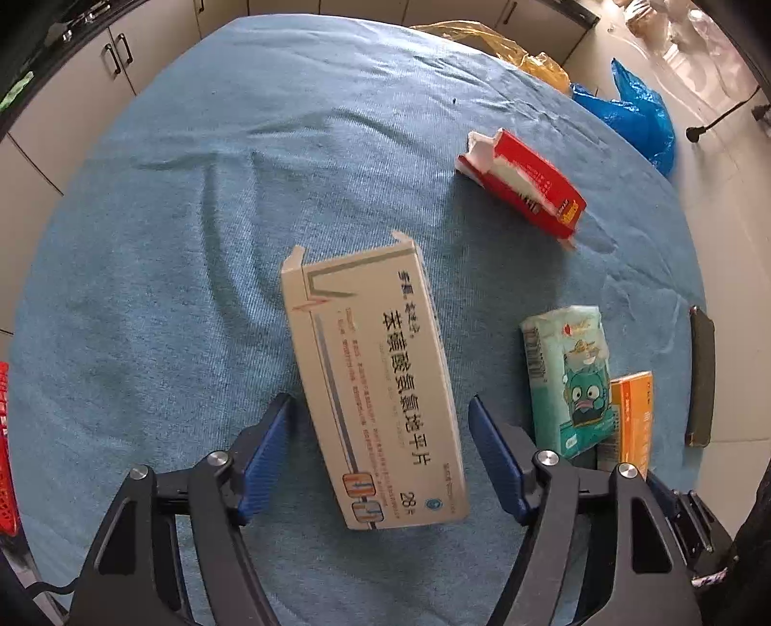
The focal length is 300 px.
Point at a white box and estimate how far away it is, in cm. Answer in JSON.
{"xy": [362, 318], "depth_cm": 9.7}
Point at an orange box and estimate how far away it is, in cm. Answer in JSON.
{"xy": [630, 392], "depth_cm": 12.9}
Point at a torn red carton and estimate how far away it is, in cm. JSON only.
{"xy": [501, 163], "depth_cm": 13.6}
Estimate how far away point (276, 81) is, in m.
0.161
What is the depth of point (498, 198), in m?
0.166
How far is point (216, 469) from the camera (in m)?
0.061
